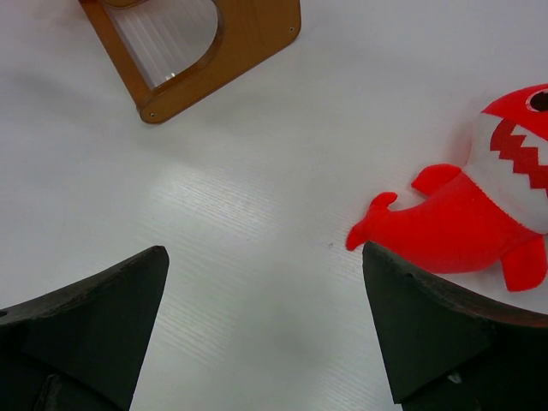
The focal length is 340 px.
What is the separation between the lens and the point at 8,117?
38.8cm

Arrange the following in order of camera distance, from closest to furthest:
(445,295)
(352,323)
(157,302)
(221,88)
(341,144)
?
(445,295)
(157,302)
(352,323)
(341,144)
(221,88)

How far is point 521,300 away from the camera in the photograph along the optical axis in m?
0.288

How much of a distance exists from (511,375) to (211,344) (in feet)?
0.947

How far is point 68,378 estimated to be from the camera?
0.078m

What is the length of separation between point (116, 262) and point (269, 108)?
0.722ft

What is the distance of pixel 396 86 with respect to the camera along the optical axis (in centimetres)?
34.0

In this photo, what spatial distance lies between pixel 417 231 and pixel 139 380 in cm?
28.1

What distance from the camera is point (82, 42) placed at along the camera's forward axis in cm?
39.7

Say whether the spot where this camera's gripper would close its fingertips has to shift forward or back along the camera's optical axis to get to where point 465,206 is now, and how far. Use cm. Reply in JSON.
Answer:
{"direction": "forward", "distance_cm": 10.3}

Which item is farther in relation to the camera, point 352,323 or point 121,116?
point 121,116

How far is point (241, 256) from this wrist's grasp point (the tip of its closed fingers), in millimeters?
179

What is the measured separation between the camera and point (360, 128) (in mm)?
335

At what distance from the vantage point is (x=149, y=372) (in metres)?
0.312

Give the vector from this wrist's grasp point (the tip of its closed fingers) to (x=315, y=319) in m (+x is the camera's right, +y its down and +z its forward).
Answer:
(0.041, 0.081, 0.155)

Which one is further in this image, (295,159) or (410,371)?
(295,159)

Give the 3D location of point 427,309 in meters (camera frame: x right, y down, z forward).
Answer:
(0.038, 0.026, 0.085)

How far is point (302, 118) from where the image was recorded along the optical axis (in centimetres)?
34.5

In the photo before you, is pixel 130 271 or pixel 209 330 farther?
pixel 209 330

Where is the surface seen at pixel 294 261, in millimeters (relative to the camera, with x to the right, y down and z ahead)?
(18, 50, 317)

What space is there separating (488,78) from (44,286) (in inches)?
19.39

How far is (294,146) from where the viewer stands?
13.38 inches

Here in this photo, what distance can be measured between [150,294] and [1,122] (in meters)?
0.397

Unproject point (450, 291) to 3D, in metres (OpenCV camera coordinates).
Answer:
(0.046, 0.022, 0.089)

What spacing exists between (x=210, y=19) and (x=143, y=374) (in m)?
0.378

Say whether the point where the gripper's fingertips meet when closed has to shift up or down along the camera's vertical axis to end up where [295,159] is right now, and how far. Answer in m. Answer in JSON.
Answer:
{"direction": "up", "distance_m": 0.067}

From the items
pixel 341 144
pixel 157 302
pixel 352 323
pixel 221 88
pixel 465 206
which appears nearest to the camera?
pixel 157 302
